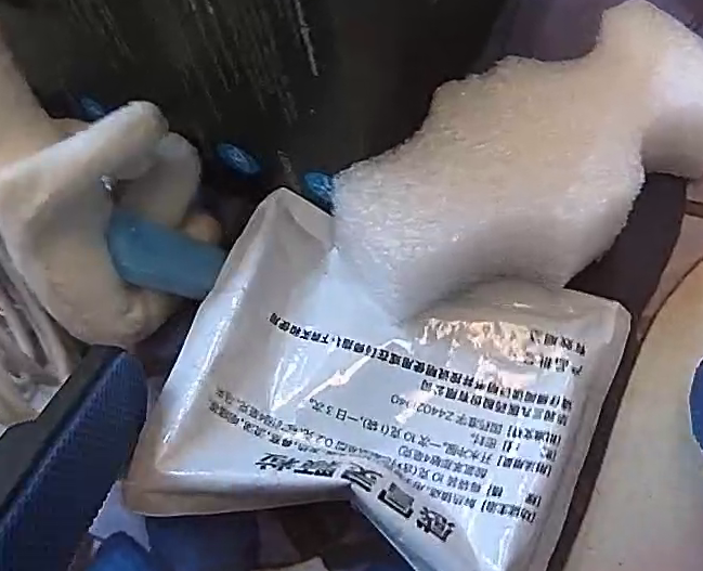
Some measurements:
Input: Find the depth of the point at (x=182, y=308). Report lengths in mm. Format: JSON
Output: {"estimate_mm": 140}
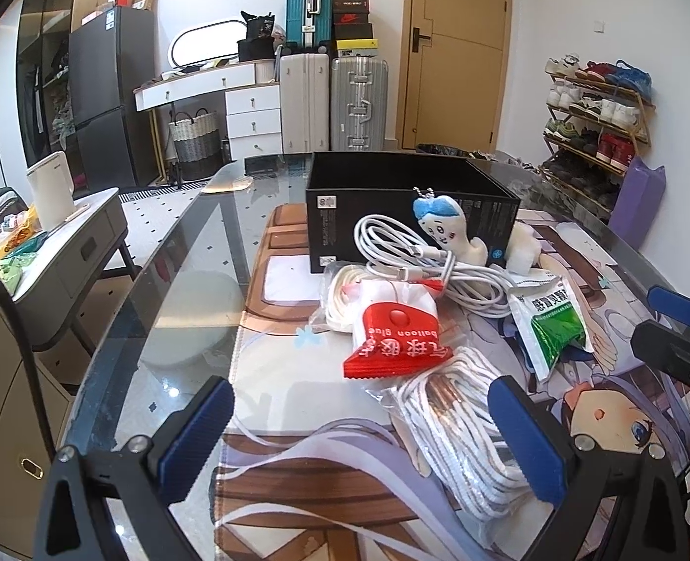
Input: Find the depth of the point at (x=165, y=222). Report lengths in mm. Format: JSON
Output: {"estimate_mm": 1329}
